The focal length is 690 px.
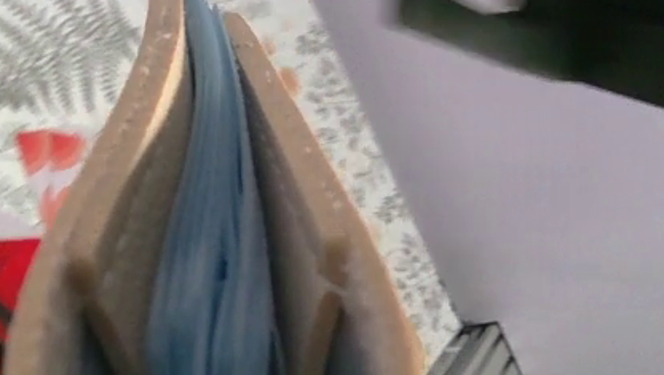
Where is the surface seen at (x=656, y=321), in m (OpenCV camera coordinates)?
(0.328, 0.137, 0.760)

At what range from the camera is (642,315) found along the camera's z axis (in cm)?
76.4

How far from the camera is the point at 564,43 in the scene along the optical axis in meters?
0.189

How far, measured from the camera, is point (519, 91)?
2.448ft

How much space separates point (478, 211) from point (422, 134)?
106 millimetres

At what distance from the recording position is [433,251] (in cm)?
81.3

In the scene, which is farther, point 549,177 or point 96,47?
point 549,177

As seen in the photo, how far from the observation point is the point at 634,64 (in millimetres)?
187

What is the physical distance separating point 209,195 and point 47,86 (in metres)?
0.403

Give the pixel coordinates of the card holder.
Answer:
[217,326]

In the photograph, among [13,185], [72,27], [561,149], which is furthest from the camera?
[561,149]

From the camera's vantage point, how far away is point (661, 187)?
2.354 ft

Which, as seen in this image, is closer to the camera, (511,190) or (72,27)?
(72,27)

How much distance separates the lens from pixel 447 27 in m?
0.157

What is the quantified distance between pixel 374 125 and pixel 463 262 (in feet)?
0.656

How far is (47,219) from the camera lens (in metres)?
0.401

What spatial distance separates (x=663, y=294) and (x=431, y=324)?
234 millimetres

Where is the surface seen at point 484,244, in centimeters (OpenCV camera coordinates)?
(16.9, 6.5, 81.7)
